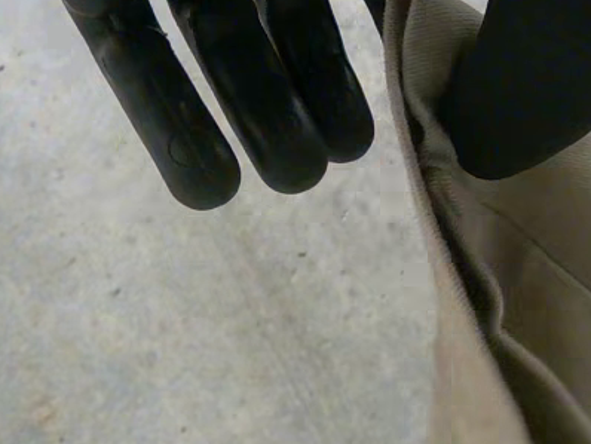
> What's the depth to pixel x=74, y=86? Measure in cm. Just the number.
73.1
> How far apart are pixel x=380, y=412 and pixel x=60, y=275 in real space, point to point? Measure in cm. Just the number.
40.4
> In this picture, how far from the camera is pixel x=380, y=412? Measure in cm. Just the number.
70.9
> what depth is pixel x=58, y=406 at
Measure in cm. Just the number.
65.4
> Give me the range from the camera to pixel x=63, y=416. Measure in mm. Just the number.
652
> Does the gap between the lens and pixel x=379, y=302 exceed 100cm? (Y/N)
N
